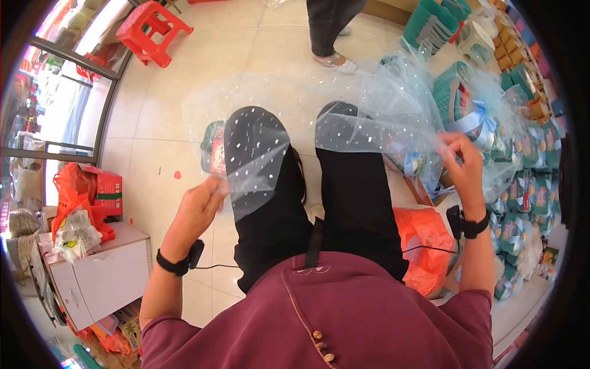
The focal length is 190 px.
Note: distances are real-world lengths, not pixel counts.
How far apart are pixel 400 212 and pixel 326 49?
2.431ft

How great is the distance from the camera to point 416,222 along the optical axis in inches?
20.89

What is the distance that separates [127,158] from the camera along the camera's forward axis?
966 millimetres

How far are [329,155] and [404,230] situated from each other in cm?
44.1

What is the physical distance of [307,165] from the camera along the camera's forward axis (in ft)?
2.614

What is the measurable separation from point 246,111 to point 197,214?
233mm

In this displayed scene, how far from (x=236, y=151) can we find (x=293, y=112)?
49.7 cm

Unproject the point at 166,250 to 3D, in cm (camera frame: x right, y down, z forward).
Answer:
(-20.1, 11.7, 26.5)

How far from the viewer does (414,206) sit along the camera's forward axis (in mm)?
750

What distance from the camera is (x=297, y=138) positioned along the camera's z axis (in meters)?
0.784

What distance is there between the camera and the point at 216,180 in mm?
301

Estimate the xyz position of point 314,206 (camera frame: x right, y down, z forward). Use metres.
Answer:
(0.137, 0.103, 0.815)

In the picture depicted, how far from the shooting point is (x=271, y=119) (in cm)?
37.3

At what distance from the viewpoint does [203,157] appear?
73.9cm

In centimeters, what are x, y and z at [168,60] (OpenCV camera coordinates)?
(-77.6, -82.8, 90.4)

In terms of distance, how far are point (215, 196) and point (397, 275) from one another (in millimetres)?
399

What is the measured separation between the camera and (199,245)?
34.3cm
